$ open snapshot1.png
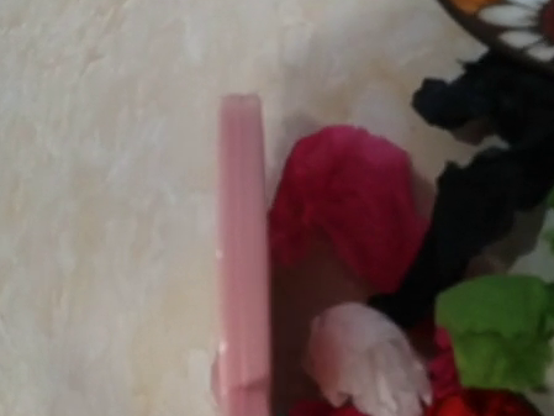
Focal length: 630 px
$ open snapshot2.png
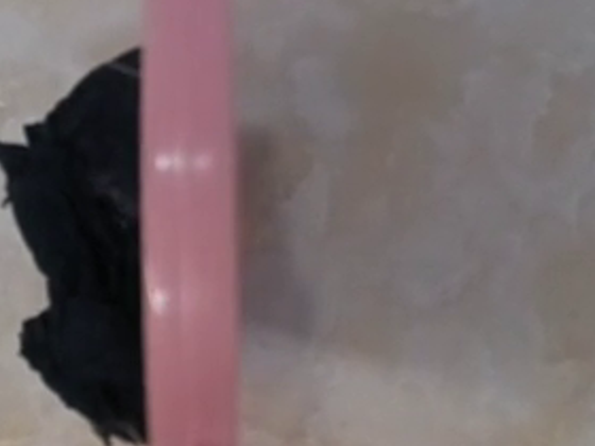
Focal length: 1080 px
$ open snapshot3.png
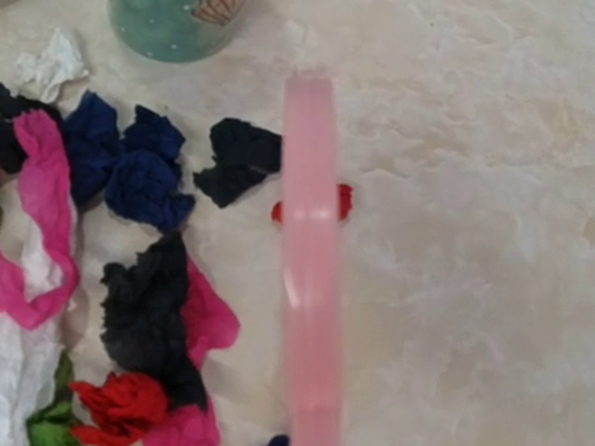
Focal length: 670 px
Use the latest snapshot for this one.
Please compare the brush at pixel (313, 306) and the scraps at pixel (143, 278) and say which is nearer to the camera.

Between the brush at pixel (313, 306) and the scraps at pixel (143, 278), the one that comes first in depth is the brush.

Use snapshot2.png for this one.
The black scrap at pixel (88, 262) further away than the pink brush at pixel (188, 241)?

Yes.

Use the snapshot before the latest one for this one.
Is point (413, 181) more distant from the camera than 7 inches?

Yes.

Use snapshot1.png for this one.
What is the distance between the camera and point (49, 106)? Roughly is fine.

Point (49, 106) is at a depth of 15 inches.

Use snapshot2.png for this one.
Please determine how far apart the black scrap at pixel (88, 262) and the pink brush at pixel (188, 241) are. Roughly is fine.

The black scrap at pixel (88, 262) and the pink brush at pixel (188, 241) are 4 inches apart.

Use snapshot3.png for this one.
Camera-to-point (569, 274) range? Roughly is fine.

The depth of point (569, 274) is 15 inches.

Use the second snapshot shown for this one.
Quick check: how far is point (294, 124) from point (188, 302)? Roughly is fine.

The 3D distance between point (294, 124) and point (188, 302) comes to 8 inches.

